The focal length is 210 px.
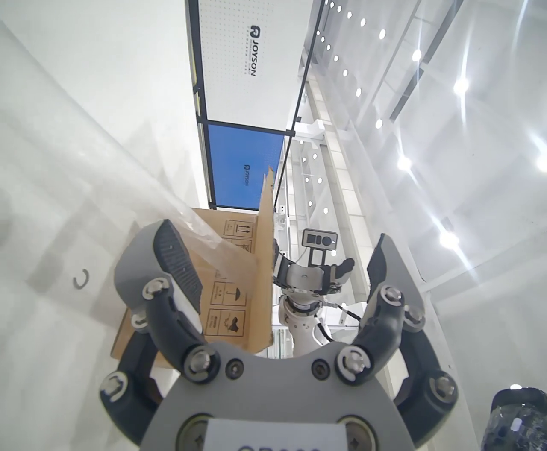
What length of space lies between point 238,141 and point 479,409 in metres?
5.613

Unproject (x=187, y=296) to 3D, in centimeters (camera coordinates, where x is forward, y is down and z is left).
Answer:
(8.9, 3.1, 4.0)

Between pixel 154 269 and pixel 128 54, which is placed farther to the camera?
pixel 128 54

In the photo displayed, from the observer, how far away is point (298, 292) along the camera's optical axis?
330 millimetres

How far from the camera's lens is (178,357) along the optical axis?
2.55 inches

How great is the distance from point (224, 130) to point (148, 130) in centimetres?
253.4

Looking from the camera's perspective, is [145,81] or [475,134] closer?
[145,81]

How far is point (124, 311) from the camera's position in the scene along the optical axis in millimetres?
252

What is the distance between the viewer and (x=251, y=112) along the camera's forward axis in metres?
2.328

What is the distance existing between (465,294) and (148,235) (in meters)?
4.836

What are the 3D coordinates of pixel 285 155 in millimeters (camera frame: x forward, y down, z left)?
(2779, -969, -99)

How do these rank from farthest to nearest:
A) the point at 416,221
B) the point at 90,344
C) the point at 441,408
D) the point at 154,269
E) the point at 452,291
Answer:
1. the point at 416,221
2. the point at 452,291
3. the point at 90,344
4. the point at 154,269
5. the point at 441,408

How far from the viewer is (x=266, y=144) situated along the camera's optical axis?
266.9 centimetres

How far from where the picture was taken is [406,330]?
7.7cm

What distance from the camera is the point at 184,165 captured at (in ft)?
1.395

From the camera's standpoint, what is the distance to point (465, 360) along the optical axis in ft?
10.589

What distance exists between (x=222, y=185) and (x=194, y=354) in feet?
11.064

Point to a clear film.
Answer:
(201, 232)
